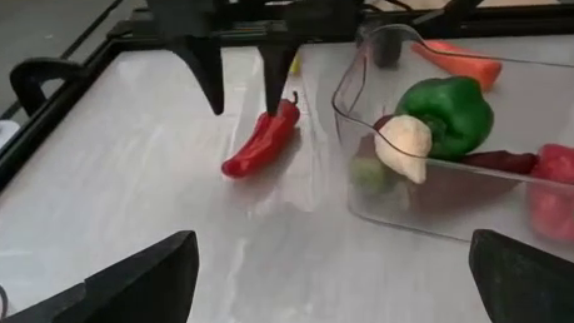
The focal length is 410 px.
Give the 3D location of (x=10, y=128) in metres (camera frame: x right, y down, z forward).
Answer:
(-1.368, -0.162, 2.029)

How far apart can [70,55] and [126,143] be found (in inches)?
103.47

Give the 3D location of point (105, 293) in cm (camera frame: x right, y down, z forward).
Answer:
(-3.2, 2.3, 7.0)

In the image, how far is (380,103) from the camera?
1.598ft

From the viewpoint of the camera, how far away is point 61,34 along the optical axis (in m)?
2.991

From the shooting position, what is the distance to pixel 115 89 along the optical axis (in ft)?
1.851

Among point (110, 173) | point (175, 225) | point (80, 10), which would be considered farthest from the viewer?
point (80, 10)

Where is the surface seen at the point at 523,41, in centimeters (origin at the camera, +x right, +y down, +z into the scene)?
(33.7, -17.0, 57.4)

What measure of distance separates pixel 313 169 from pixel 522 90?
0.926 feet

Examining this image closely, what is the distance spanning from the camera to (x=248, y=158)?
15.21 inches

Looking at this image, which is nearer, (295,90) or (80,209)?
(80,209)

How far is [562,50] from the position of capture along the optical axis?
546mm

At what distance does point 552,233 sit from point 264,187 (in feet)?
0.797

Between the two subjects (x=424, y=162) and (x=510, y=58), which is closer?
(x=424, y=162)

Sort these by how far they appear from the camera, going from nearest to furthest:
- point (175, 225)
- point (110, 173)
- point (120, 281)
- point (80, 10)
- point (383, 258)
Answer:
1. point (120, 281)
2. point (383, 258)
3. point (175, 225)
4. point (110, 173)
5. point (80, 10)

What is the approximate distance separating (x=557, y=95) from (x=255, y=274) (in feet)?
1.334

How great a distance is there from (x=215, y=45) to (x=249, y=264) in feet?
0.631

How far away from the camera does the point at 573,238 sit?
0.944 feet

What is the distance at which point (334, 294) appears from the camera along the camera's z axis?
29.8 centimetres

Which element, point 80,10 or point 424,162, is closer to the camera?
point 424,162

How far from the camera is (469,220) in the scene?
0.318m

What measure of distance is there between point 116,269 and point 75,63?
57.5 cm

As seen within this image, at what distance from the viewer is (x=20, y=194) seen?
417 mm
